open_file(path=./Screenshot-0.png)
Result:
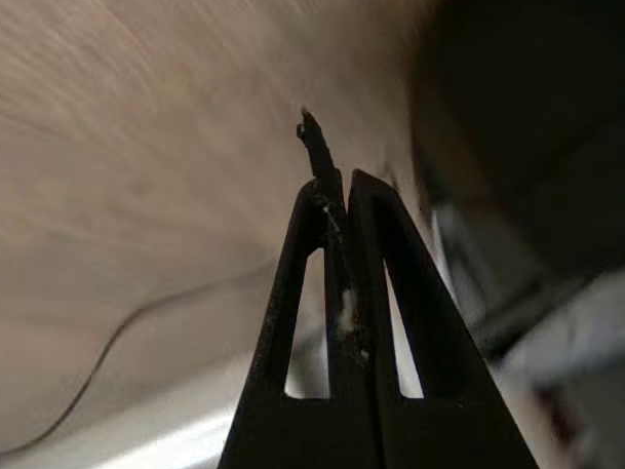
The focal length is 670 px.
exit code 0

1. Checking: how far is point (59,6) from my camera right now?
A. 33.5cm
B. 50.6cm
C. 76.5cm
A.
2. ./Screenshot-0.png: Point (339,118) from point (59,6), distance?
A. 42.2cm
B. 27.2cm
B.
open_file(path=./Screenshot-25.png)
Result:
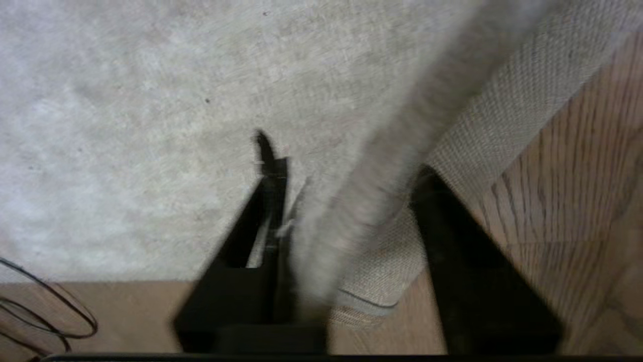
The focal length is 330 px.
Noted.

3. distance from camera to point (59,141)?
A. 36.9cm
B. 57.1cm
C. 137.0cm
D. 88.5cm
A.
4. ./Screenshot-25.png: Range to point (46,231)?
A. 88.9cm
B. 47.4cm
B.
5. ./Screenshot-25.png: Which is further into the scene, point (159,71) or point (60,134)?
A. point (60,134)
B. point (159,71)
A.
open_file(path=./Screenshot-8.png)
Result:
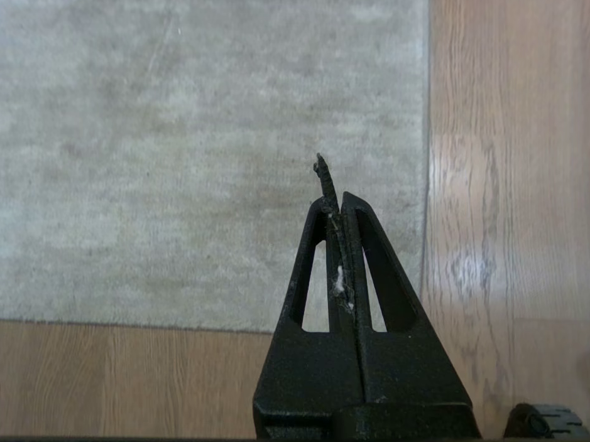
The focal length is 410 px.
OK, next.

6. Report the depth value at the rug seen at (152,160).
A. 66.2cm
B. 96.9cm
A.
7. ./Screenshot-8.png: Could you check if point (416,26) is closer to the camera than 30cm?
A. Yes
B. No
B.
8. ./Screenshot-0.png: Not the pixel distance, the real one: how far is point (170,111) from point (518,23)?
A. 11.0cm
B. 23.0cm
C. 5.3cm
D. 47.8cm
B.
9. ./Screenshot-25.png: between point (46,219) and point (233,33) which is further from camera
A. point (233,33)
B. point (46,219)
B.
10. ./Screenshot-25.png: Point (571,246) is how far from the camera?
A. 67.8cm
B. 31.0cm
B.
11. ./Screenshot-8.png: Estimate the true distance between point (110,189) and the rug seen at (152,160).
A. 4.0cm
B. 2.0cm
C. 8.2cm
C.
